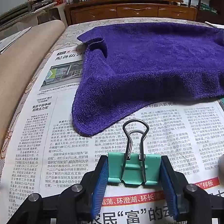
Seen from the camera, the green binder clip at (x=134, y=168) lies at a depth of 10.5 centimeters.
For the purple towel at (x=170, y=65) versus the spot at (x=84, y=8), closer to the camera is the purple towel at (x=170, y=65).
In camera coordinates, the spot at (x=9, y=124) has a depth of 17.5 centimeters.
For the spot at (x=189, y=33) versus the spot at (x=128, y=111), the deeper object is the spot at (x=189, y=33).
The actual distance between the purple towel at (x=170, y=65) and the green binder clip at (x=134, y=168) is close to 17.4 centimeters.
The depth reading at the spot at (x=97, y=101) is 14.8 centimeters.
